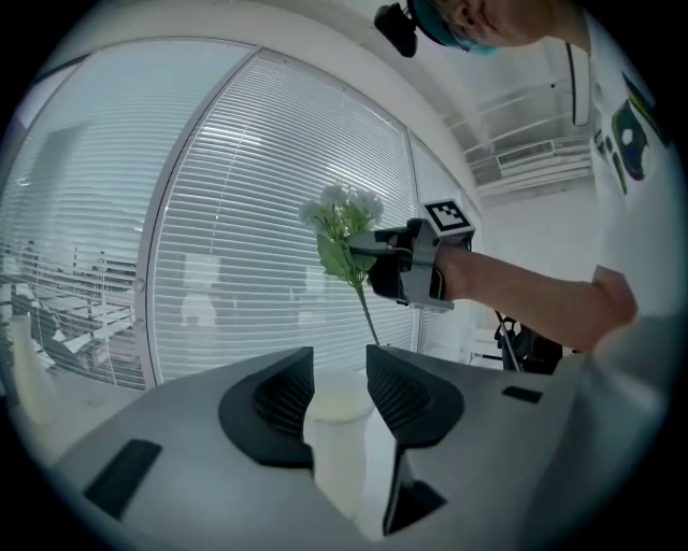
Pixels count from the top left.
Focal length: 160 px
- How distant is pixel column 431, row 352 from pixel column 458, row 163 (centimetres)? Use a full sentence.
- The Euclidean distance from pixel column 458, row 163 to pixel column 431, row 352 measures 225.0 cm.
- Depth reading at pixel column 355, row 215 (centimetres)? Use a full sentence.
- Relative to the camera, pixel column 355, row 215 sits at a depth of 24.6 cm.
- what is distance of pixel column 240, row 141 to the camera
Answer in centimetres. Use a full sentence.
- The distance between the lens and pixel column 240, row 141 is 37.2 cm.
